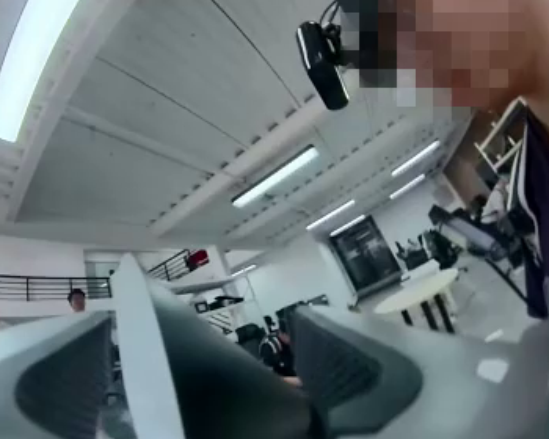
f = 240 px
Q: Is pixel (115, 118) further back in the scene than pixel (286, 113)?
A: Nope
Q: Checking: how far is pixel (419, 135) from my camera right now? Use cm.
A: 460 centimeters
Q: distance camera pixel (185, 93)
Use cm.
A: 152 centimeters
